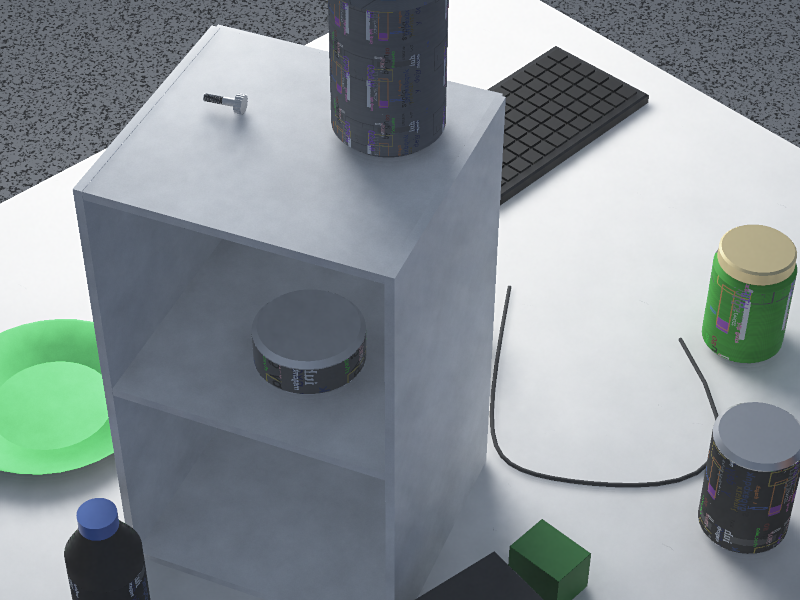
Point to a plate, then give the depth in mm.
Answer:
(51,398), 1585 mm

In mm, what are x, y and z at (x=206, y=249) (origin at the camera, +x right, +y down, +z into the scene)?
(-154, -40, 1425)

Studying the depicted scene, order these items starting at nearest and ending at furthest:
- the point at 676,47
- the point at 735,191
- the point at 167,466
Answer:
the point at 167,466, the point at 735,191, the point at 676,47

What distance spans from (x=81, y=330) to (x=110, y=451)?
15.7 cm

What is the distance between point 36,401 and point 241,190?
0.468 m

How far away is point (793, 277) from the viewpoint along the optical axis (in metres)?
1.571

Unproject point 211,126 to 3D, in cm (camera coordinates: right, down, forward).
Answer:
(-13.1, -12.1, 125.0)

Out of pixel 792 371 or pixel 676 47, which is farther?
pixel 676 47

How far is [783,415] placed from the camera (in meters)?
1.427

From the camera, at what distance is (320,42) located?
78.39 inches

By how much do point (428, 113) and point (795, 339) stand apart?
584mm

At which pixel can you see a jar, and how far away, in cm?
(750, 293), 156.0 cm

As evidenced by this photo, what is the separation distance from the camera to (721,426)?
1.418 metres

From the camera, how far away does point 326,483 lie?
59.43 inches

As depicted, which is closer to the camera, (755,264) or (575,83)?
(755,264)

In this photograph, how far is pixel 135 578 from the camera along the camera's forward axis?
4.399 ft

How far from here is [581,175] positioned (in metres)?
1.822

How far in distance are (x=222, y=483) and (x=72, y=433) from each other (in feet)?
0.483

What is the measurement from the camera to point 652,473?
1.528 meters
